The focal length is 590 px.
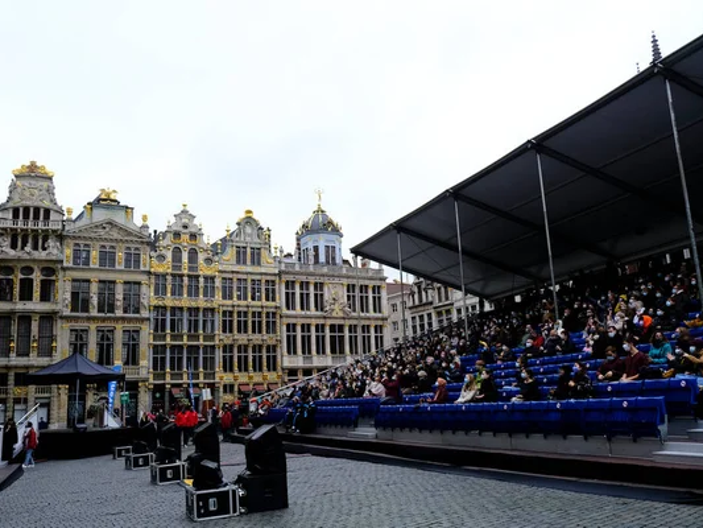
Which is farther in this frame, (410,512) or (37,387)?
(37,387)

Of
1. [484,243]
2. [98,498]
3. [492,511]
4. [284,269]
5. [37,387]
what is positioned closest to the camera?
[492,511]

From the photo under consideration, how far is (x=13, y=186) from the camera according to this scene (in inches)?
1648

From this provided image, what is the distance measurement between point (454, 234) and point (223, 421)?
14.1m

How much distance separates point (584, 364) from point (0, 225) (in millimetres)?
40771

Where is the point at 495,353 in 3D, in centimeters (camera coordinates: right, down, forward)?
(517, 321, 2147)

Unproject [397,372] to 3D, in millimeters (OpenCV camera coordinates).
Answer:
(1740, 4111, 22437)

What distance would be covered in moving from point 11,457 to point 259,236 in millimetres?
32071

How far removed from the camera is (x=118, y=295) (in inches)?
1707

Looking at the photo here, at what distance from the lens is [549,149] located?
1972cm

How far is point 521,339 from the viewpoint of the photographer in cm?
2223

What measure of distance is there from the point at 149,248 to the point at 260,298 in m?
9.69

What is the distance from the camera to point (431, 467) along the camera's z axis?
13217 mm

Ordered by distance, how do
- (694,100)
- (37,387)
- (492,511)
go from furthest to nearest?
(37,387) → (694,100) → (492,511)

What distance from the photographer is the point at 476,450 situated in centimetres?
1247

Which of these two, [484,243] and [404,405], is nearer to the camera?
[404,405]

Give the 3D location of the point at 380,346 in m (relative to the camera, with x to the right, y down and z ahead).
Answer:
(2.63, 7.50, 53.95)

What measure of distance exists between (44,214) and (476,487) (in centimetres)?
4114

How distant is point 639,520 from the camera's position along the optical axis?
6.99 metres

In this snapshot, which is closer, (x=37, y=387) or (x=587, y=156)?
(x=587, y=156)

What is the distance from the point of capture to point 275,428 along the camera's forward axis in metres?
9.40

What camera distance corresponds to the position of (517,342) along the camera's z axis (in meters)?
22.5

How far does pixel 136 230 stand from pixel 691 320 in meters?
38.9
